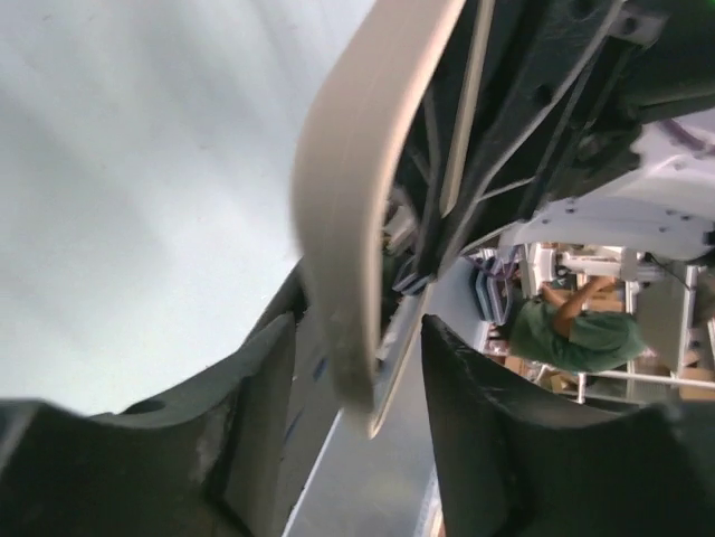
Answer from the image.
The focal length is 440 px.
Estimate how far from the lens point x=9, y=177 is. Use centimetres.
21.0
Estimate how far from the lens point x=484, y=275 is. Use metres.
0.904
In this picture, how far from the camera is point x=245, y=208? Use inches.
13.7
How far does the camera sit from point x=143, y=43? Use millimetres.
269
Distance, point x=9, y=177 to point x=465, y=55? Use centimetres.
21.8
